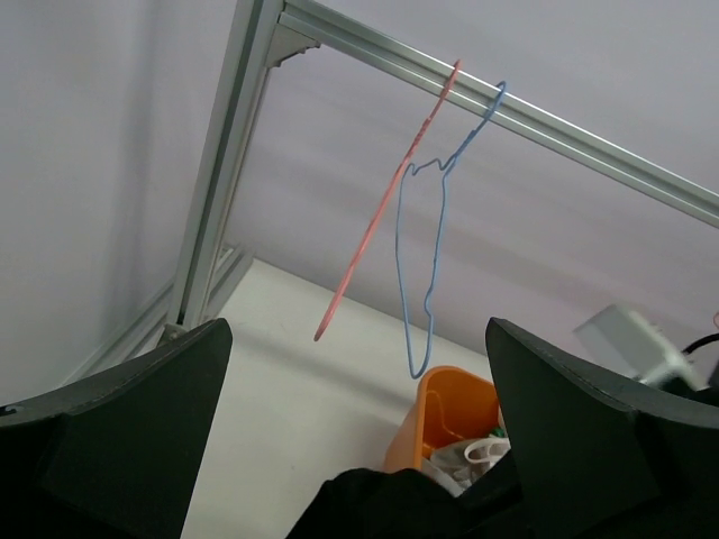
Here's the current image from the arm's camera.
From the lens, the spot at (662, 172) is about forty-six centimetres away.
From the lens, the spot at (69, 192) is about forty-four centimetres away.
From the lens, the spot at (18, 280) is about forty-two centimetres away.
From the lens, the spot at (673, 292) is about ninety-one centimetres away.
From the lens, the spot at (110, 36) is about forty centimetres away.
From the lens, the spot at (357, 400) is about seventy-two centimetres away.
As the crow flies, the spot at (18, 280) to the spot at (662, 172) is sixty-six centimetres.
